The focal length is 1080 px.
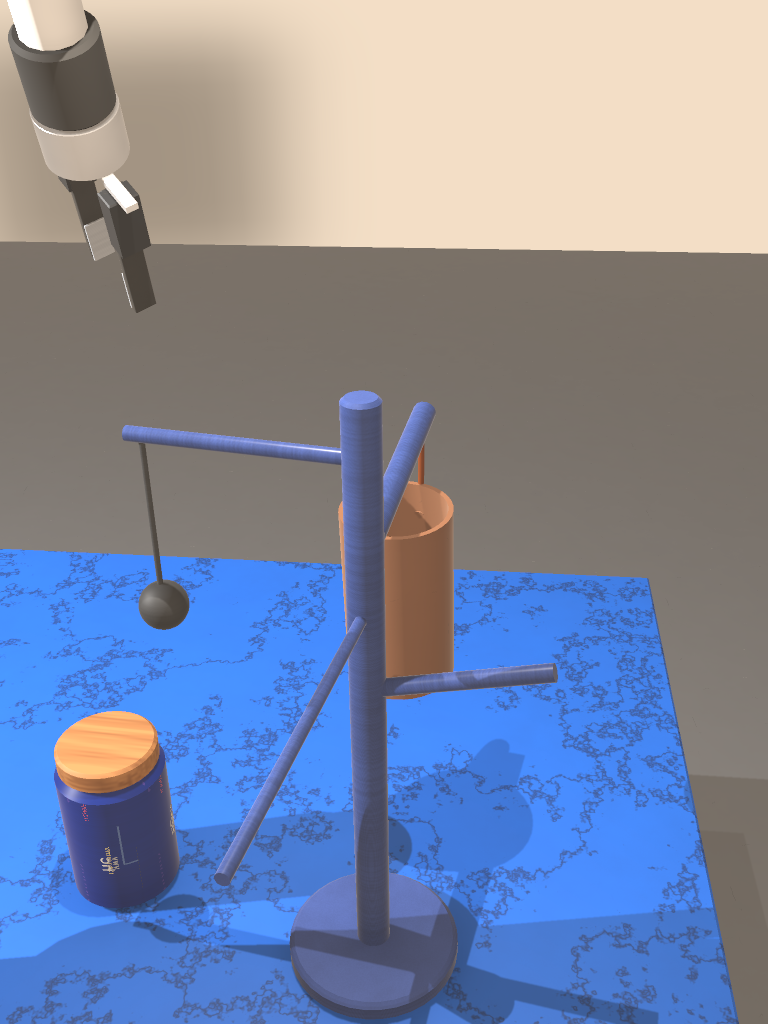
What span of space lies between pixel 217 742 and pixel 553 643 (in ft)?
0.994

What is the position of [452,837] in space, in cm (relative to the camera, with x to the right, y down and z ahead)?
(4.7, 22.4, 74.2)

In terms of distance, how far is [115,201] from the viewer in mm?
715

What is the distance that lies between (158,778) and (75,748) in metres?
0.053

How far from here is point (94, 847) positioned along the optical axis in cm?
66.0

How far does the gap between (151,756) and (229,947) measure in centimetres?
12.8

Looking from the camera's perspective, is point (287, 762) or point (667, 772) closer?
point (287, 762)

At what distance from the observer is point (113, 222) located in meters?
0.723

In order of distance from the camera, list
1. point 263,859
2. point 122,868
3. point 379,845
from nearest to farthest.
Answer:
point 379,845
point 122,868
point 263,859

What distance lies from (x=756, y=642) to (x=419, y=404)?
1.637 m

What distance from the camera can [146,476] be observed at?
0.539 meters

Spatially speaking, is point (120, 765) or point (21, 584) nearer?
point (120, 765)

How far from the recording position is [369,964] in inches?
25.02

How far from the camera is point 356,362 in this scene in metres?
3.419

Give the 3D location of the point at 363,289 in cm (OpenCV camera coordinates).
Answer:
(-7.8, -84.5, 410.3)

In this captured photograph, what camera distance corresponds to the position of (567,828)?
2.453 ft

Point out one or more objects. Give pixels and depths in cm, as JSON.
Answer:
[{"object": "ball", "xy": [164, 604], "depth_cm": 56.4}]

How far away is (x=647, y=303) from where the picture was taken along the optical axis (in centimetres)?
391.0
